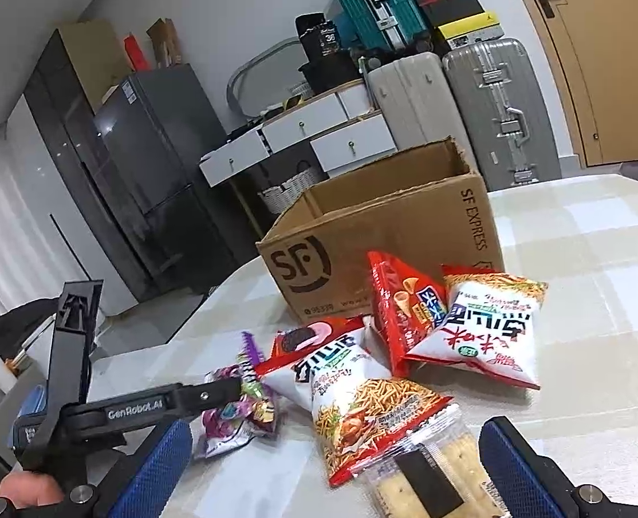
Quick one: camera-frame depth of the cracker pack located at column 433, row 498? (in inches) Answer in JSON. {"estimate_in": 6}
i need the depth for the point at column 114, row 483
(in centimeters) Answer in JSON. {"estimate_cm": 6}
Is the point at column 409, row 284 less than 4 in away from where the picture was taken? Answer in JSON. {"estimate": false}
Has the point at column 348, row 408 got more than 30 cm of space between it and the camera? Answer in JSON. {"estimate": false}
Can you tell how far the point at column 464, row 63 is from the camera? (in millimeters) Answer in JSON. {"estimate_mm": 1205}
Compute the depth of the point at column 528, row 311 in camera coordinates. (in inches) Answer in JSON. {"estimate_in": 8}
